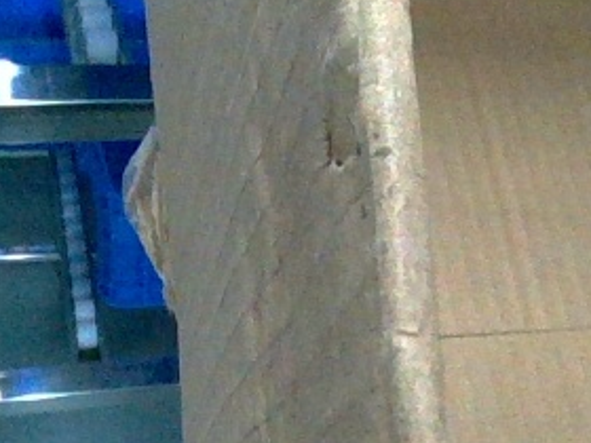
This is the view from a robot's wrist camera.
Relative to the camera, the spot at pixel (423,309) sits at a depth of 6.9 cm.
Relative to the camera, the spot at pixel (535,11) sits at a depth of 35.1 cm.
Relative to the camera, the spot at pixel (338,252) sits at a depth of 7.9 cm.
